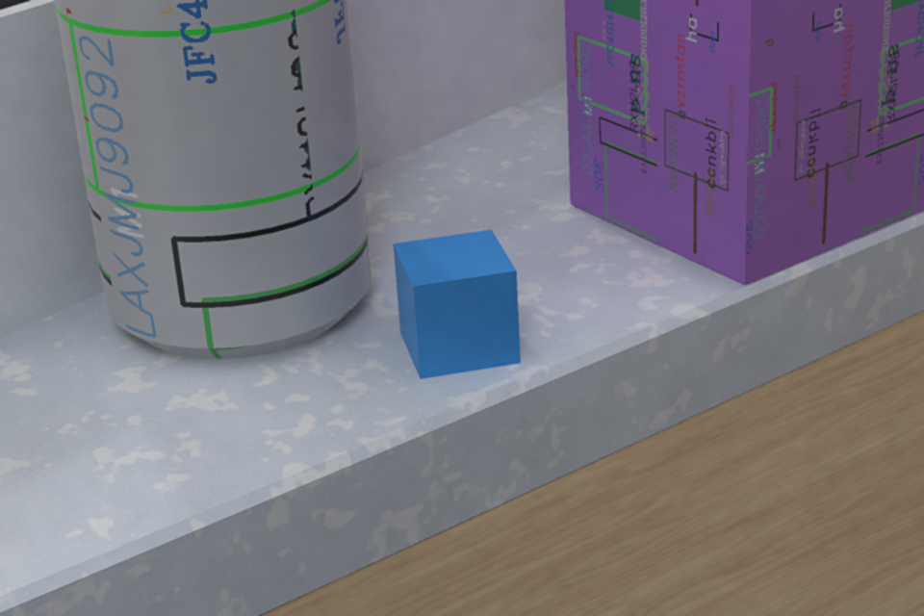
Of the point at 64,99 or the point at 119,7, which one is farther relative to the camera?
the point at 64,99

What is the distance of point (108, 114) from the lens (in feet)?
1.192

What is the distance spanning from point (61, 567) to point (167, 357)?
8.2 centimetres

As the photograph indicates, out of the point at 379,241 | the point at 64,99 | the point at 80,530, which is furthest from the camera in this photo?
the point at 379,241

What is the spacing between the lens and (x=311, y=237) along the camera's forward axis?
37.9 centimetres

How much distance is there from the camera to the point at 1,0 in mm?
451

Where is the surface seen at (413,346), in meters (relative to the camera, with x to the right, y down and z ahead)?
(-0.011, 0.009, 0.379)

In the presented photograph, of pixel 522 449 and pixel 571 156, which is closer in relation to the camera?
pixel 522 449

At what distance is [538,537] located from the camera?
1.823 metres

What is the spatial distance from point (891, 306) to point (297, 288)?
0.161 meters

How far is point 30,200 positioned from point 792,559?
4.794 feet

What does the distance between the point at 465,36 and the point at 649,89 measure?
0.102 m

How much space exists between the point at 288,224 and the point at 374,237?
73 millimetres

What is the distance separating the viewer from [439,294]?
368mm

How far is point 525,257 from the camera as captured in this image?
429mm

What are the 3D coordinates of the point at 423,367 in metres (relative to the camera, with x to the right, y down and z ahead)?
(-0.009, 0.013, 0.375)

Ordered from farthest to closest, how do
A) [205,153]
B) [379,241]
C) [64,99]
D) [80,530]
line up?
[379,241], [64,99], [205,153], [80,530]

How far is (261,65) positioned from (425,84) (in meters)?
0.143

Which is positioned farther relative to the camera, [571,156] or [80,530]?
[571,156]

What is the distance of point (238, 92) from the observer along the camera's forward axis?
0.356m

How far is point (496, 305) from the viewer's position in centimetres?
37.3

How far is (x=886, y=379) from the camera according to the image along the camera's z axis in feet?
6.826

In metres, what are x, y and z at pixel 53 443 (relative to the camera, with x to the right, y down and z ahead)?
(-0.087, 0.029, 0.361)
